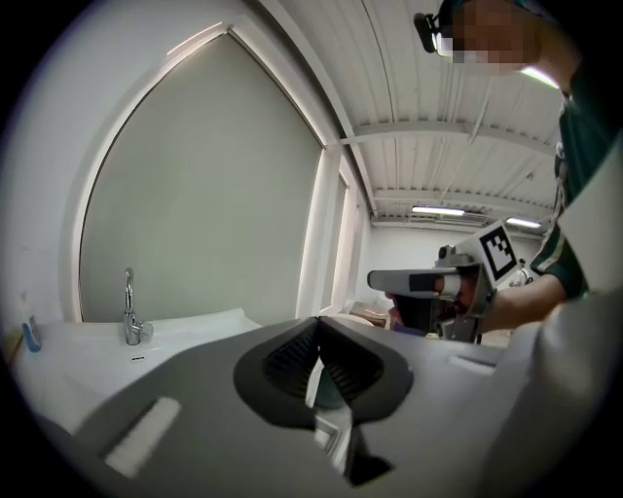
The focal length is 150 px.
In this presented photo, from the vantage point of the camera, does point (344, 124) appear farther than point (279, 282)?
Yes

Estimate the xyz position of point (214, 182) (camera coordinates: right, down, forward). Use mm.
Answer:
(-505, -337, 634)

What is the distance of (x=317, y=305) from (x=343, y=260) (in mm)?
1054

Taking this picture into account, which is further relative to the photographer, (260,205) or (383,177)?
(383,177)

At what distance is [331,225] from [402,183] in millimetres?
2035

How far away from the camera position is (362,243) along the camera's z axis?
10.085 feet

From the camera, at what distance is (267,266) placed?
3.412 feet

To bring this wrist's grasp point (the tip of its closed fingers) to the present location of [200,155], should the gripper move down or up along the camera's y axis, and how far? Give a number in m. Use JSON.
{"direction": "up", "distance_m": 0.504}

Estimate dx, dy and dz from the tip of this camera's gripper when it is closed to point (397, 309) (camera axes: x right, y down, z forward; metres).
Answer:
(0.112, 0.035, 0.073)

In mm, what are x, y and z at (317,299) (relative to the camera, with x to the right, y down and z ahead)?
(48, 523, 1445)

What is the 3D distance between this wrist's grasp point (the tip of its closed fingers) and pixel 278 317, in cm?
125.8

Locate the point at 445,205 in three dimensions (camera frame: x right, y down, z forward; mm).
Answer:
(2806, -899, 2428)

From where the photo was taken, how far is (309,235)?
1492 mm

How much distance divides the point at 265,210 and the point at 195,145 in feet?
1.88

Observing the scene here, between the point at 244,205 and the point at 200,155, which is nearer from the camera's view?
the point at 200,155

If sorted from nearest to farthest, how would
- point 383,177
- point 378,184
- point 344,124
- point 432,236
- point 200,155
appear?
point 200,155 < point 344,124 < point 383,177 < point 378,184 < point 432,236

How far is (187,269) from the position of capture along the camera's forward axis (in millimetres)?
561

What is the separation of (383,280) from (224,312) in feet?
2.38

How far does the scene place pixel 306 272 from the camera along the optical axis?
1.45 meters

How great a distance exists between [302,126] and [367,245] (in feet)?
10.11

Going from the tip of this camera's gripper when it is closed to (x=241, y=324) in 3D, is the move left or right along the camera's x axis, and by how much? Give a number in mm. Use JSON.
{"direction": "left", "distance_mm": 345}

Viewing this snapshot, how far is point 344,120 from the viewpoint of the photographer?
4.147 feet

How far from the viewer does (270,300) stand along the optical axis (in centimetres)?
108.8

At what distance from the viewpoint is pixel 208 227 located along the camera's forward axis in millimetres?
643

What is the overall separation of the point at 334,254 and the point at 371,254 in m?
2.14

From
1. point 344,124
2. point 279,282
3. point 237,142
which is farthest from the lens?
point 344,124

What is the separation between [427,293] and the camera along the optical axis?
0.14 metres
